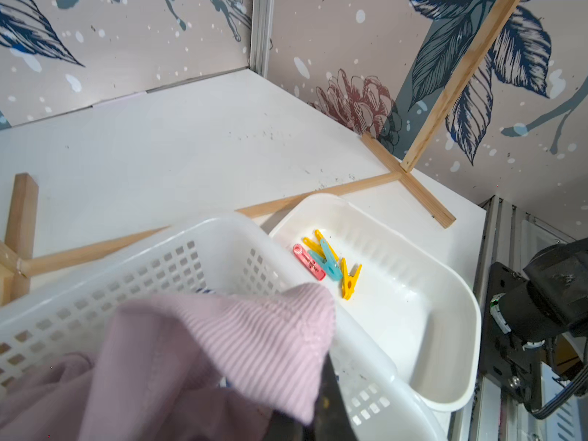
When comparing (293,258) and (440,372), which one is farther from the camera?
(440,372)

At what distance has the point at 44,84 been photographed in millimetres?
442

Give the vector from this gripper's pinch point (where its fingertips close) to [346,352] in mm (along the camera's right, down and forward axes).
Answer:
(39, 52, 105)

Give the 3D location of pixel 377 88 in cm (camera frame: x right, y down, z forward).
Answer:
(20.7, -30.7, 59.8)

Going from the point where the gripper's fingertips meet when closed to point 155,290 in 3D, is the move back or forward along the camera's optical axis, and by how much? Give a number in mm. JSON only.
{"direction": "forward", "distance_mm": 128}

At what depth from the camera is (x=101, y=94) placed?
51.1 cm

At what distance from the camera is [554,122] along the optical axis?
1.450ft

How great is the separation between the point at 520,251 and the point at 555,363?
205mm

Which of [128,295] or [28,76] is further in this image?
[28,76]

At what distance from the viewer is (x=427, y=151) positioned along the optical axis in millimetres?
603

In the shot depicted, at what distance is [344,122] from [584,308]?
59.5 cm

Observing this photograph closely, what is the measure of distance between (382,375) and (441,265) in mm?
188

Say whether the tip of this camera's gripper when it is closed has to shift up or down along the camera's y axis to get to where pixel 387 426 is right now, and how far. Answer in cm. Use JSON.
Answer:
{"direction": "down", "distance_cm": 10.0}

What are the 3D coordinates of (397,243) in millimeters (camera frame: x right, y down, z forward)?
(145, 29, 342)

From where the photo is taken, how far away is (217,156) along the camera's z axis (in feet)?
1.492

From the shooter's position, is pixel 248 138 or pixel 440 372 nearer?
pixel 440 372

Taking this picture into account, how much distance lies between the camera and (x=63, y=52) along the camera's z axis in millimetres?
446

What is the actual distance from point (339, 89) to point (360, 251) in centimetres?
47.2

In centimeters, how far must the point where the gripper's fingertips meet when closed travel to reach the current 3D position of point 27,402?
17.7

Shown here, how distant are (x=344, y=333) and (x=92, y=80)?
623mm

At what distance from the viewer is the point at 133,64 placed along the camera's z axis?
21.10 inches

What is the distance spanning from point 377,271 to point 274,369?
32.5 cm

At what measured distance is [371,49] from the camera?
1.846ft

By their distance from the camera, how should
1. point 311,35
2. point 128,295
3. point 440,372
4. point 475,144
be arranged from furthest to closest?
point 311,35 > point 475,144 > point 440,372 > point 128,295

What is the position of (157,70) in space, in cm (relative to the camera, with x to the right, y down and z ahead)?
(-31.4, -32.4, 57.8)

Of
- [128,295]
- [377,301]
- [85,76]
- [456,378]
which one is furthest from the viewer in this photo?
[85,76]

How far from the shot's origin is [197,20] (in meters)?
0.598
